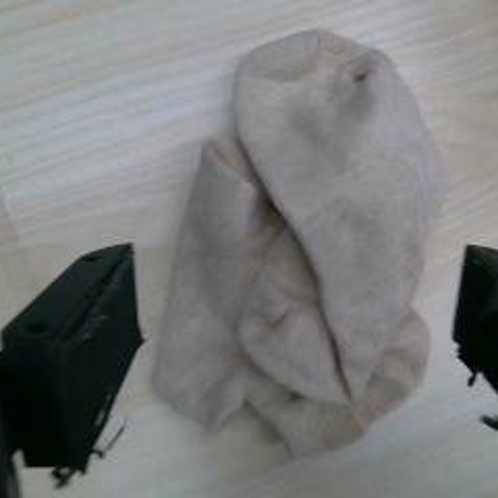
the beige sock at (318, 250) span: 0.164 m.
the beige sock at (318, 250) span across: 0.096 m.
